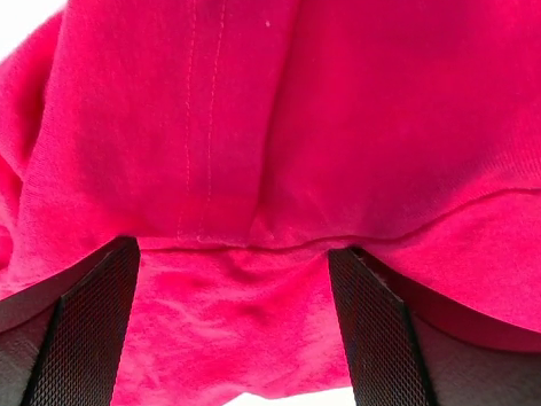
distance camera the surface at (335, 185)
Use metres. It's 0.120 metres away.
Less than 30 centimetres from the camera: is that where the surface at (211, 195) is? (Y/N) Y.
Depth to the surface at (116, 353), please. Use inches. That's 4.6 inches.
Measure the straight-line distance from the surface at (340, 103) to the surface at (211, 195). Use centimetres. My estimate is 4.2 centimetres.
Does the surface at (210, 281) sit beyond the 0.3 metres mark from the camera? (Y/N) N.
